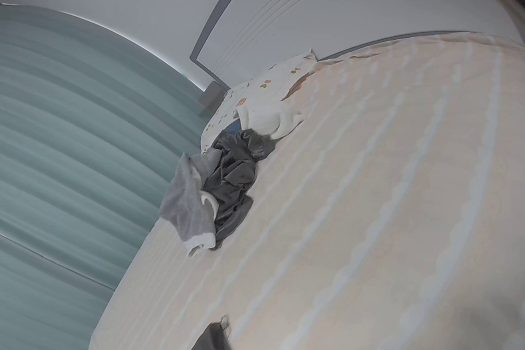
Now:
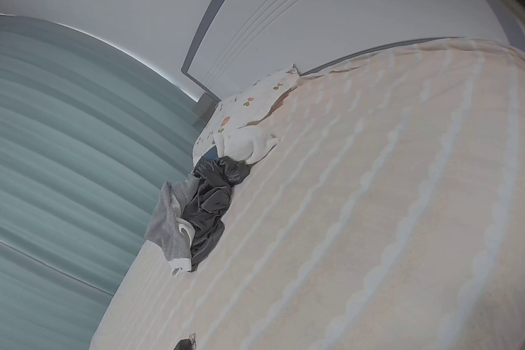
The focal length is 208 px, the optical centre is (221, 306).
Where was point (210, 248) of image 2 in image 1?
[237, 222]
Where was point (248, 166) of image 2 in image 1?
[273, 142]
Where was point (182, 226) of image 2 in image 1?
[206, 198]
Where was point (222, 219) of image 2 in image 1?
[248, 193]
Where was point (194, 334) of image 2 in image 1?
[226, 316]
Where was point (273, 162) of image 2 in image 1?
[303, 136]
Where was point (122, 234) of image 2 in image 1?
[125, 226]
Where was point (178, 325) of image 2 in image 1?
[202, 308]
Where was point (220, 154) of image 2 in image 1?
[243, 127]
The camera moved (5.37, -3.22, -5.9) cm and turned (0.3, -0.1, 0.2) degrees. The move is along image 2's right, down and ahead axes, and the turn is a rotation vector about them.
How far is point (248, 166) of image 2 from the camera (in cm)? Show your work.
Same point in image 1: (273, 142)
Lens distortion: too large to triangulate
Depth ≈ 47.2 cm
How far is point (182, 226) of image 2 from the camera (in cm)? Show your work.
Same point in image 1: (206, 198)
Lens distortion: too large to triangulate
Depth ≈ 42.3 cm
